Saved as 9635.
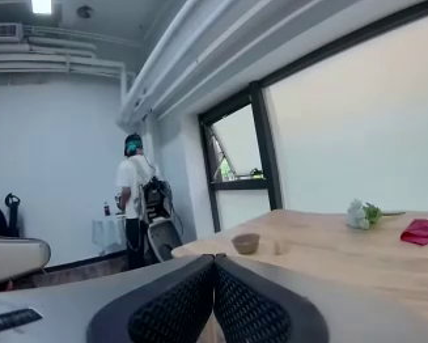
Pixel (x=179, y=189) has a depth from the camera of 2.34 meters.
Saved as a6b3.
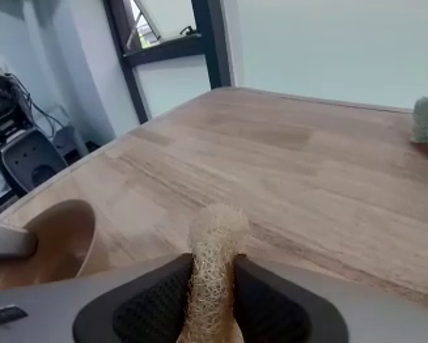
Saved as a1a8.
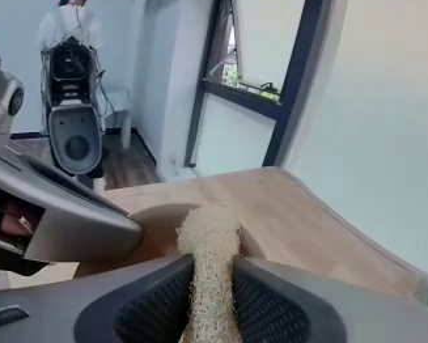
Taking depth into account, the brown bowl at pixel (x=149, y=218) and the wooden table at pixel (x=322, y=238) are 0.42 meters apart.
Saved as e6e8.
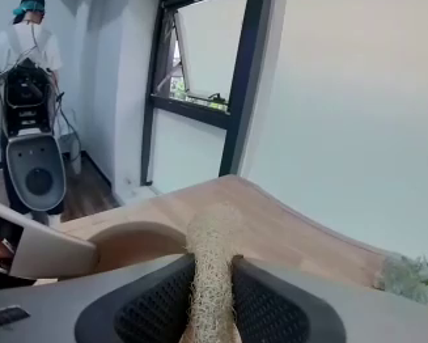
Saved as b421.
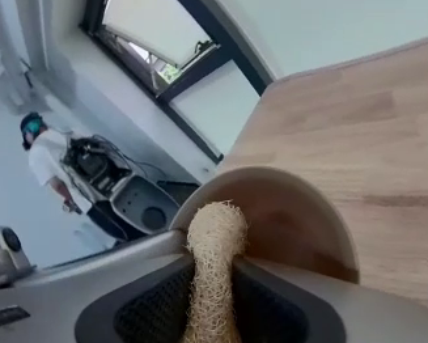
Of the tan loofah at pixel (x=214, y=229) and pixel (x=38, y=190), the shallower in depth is the tan loofah at pixel (x=214, y=229).
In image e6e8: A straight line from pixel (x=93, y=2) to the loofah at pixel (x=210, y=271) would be 2.32 meters long.
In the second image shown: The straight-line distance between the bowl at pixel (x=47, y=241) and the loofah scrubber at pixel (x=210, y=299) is 0.16 meters.
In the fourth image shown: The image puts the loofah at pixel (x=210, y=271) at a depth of 0.09 meters.
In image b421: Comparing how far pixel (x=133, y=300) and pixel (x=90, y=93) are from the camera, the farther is pixel (x=90, y=93).
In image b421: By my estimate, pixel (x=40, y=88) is 1.41 meters from the camera.
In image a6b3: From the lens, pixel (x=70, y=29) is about 1.04 meters away.
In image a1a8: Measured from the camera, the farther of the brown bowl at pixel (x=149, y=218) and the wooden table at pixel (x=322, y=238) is the wooden table.
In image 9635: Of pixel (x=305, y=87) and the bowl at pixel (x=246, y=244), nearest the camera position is the bowl at pixel (x=246, y=244).
